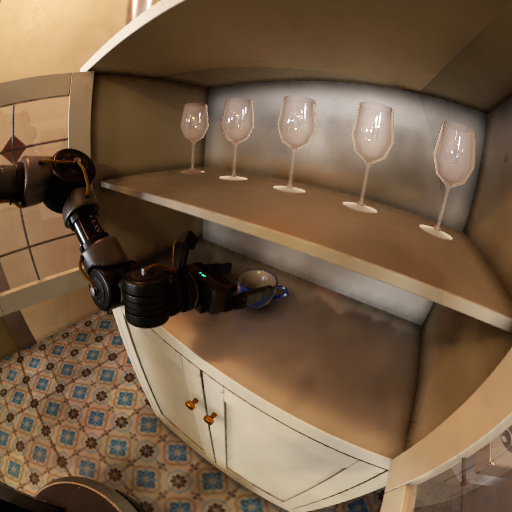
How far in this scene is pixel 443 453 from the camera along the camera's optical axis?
0.129 metres

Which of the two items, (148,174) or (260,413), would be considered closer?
(260,413)

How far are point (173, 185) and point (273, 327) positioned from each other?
35.5 centimetres

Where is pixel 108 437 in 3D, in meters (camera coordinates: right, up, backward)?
(-0.751, -0.925, -0.812)

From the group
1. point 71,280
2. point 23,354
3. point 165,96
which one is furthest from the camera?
point 23,354

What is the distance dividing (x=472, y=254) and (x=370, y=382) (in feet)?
0.931

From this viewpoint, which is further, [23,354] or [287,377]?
[23,354]

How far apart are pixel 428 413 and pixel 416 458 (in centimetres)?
9.8

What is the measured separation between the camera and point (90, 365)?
1183 mm

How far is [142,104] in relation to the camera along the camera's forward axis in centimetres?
49.5

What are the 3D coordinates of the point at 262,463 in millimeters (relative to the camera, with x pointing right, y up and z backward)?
(18, -566, -484)

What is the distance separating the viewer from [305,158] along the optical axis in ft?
1.846

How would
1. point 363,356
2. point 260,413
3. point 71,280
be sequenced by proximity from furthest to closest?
point 71,280 > point 363,356 > point 260,413

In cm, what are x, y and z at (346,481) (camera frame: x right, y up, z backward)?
(17.9, -44.6, -30.1)

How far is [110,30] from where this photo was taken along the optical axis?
0.877 m

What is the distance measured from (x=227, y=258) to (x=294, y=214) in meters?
0.466

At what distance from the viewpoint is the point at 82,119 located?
1.223ft

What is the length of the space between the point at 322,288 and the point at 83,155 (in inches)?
26.00

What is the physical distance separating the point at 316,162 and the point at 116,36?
520 mm

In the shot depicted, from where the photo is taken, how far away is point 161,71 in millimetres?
436

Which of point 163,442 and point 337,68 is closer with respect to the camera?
point 337,68

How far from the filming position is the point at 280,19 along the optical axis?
0.206 m

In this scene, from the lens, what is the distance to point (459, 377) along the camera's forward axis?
0.208m
